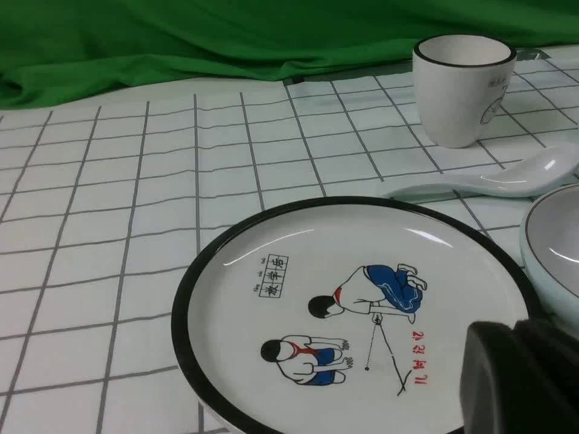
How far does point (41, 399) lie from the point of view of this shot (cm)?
27.4

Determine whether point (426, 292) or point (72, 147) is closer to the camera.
point (426, 292)

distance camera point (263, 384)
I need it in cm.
26.5

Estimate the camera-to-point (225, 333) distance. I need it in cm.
29.1

